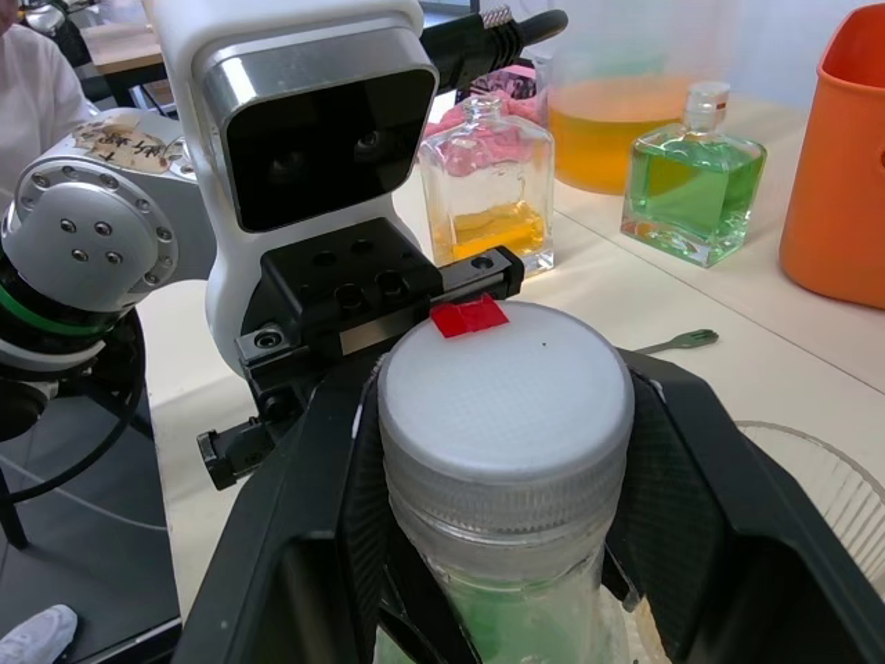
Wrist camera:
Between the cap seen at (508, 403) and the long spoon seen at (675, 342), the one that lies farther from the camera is the long spoon.
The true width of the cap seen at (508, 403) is 34 mm.
